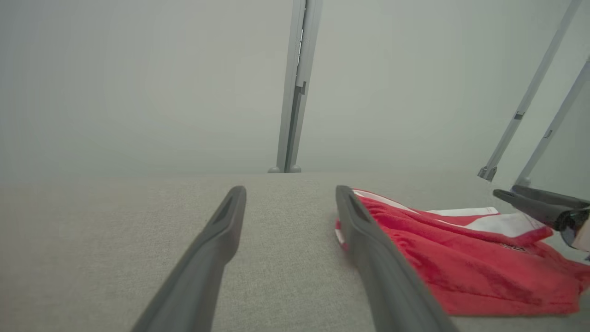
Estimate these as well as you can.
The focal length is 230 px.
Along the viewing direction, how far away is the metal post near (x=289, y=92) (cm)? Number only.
62.4
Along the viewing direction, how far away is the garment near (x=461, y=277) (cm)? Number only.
20.3
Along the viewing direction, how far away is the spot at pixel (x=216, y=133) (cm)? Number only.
61.4
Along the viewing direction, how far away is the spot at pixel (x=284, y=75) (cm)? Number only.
59.7
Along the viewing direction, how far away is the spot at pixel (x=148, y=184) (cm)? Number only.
33.4
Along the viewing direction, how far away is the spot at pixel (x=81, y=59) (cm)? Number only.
45.4
